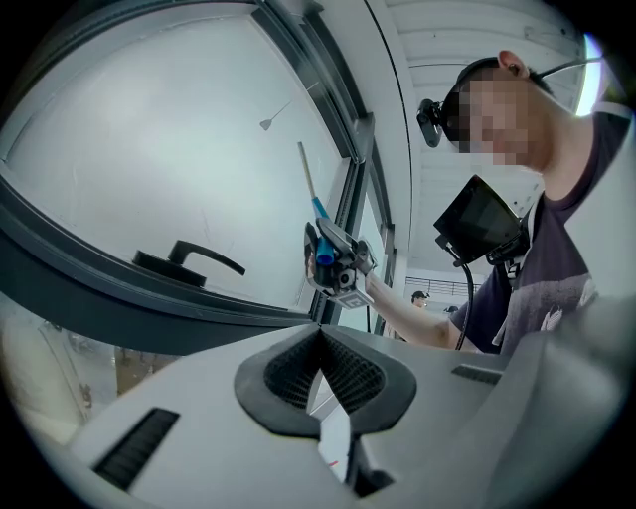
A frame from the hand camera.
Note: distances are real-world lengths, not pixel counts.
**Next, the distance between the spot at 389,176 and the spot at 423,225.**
4.0 feet

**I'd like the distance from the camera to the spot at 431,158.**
4.0 feet

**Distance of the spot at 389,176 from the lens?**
4.9 feet

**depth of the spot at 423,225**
7.1 feet

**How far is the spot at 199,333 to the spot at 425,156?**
6.6 feet

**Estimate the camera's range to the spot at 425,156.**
4.0 feet

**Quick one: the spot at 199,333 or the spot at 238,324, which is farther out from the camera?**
The spot at 238,324

